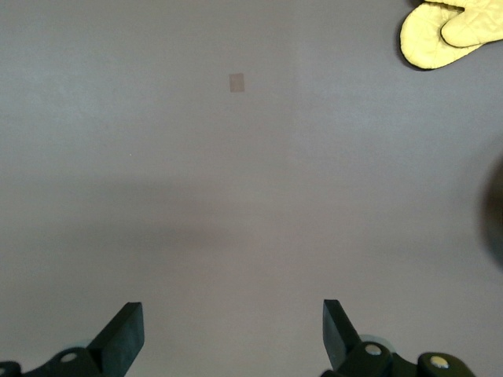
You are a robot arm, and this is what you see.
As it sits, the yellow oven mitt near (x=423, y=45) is 17 millimetres tall.
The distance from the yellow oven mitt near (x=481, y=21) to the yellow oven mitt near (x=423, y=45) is 85 millimetres.
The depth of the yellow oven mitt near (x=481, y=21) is 459 millimetres.
